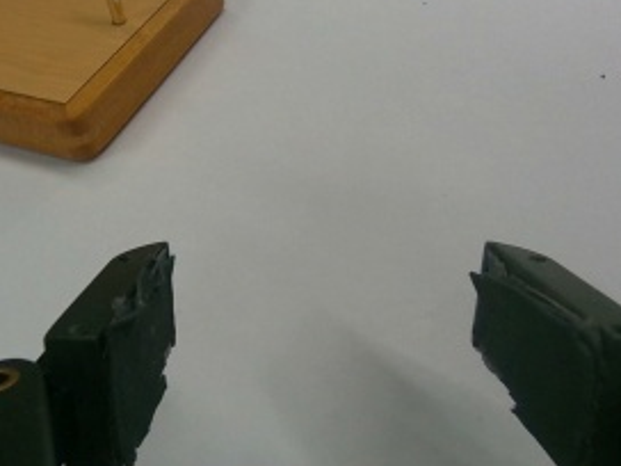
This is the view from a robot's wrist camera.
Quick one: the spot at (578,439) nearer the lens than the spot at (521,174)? yes
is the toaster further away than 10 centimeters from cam I can't see the toaster here.
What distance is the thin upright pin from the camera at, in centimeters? 20.1 centimeters
